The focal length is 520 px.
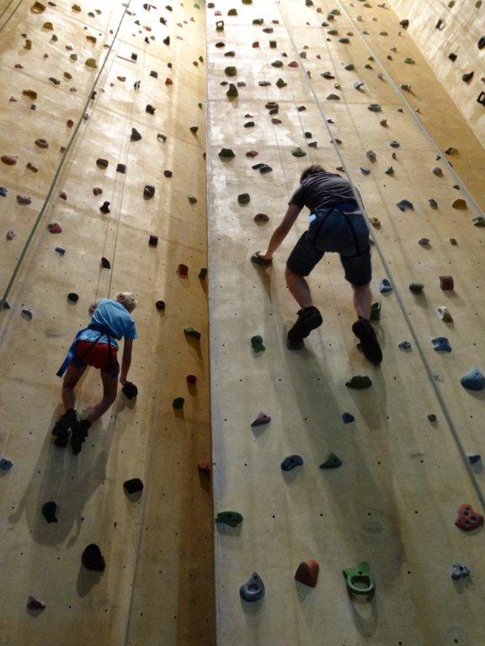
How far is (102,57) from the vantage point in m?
4.81

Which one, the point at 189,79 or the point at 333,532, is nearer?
the point at 333,532

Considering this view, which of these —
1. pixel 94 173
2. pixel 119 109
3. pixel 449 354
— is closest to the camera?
pixel 449 354

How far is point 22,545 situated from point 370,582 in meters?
1.36

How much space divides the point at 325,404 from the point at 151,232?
1.80 meters

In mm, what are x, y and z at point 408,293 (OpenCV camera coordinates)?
(982, -177, 3059)

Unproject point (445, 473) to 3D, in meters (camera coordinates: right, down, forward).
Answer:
(0.89, 0.67, 2.28)

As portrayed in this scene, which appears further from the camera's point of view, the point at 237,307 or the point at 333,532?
the point at 237,307

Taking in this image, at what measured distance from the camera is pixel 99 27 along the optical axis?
5184 millimetres

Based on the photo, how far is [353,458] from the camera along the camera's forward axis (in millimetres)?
2318

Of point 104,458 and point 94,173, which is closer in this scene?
point 104,458

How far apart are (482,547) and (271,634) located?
0.91 m

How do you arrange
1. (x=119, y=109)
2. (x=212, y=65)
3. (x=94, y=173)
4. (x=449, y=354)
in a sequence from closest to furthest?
(x=449, y=354)
(x=94, y=173)
(x=119, y=109)
(x=212, y=65)

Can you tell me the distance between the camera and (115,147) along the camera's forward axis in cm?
401

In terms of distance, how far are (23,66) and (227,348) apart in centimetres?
308

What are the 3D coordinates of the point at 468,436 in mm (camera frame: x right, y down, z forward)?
(1055, 533, 2418)

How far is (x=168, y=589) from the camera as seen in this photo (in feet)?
7.08

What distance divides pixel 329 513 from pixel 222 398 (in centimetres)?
74

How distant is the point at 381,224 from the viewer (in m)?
3.49

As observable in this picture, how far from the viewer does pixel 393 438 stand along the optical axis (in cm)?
239

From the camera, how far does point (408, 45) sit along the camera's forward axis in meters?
5.87

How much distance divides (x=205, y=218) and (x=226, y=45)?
2.60 metres

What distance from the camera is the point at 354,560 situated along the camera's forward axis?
2021 millimetres
